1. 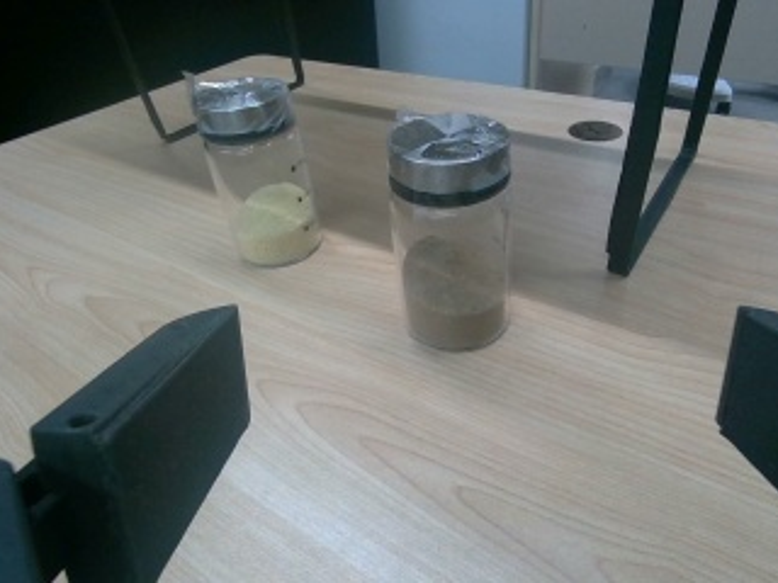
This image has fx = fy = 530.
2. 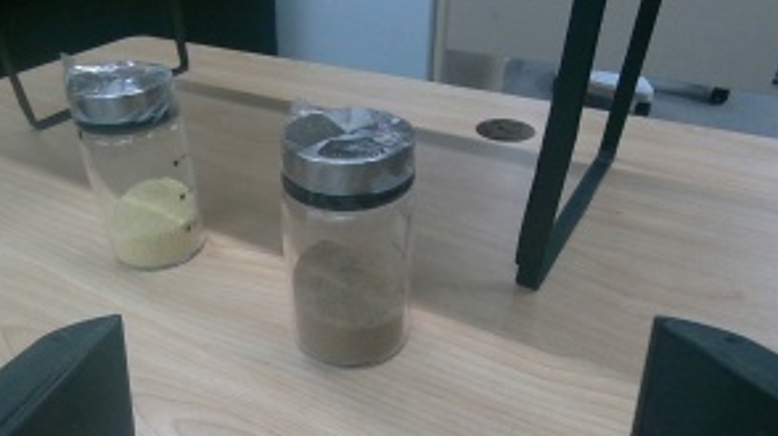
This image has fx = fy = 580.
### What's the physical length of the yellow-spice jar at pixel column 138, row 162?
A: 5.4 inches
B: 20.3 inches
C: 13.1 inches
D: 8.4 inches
A

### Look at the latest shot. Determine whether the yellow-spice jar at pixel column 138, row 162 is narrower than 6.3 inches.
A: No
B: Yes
B

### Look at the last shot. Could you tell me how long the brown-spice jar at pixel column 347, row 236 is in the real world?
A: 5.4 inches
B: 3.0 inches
A

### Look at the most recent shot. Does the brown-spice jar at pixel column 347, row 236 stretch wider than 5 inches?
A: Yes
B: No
B

